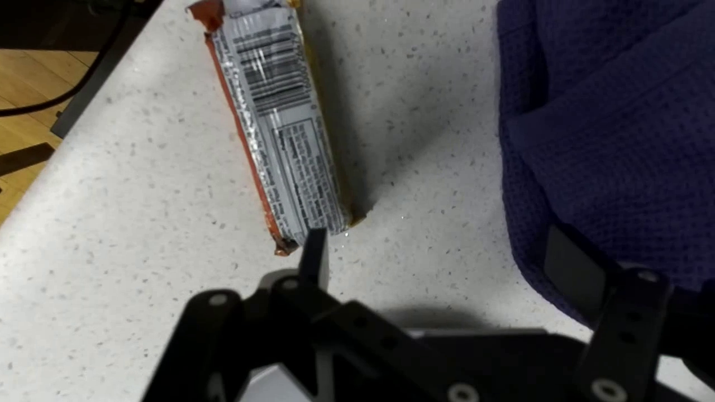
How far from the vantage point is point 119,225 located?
20.0 cm

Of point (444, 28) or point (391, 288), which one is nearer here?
point (444, 28)

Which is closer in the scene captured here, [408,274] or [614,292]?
[614,292]

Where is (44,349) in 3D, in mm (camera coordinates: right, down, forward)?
(-165, 80, 213)

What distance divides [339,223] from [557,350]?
4.74 inches

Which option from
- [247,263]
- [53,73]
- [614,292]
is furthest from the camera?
[53,73]

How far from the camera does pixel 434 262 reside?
238 millimetres

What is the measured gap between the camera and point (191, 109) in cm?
18.9

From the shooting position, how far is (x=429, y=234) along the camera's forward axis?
232mm

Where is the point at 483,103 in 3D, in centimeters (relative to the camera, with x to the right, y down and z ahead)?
(6.4, -4.8, 21.3)

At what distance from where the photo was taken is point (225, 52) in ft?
0.528

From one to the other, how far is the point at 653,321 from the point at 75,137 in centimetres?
22.1

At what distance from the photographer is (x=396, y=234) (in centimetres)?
22.8

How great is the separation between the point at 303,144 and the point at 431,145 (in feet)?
0.240

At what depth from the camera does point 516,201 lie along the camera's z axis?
22.0 centimetres

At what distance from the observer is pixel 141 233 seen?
20.3 centimetres

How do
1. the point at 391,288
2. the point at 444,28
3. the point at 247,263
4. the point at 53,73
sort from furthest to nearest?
the point at 53,73, the point at 391,288, the point at 247,263, the point at 444,28

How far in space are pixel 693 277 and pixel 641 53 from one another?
0.095 meters

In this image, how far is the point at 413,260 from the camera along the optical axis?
9.26 inches

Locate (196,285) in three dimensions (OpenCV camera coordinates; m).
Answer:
(-0.087, 0.047, 0.217)

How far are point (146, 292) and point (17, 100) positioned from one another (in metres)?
1.032

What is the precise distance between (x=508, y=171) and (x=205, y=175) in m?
0.156

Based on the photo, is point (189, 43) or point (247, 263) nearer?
point (189, 43)
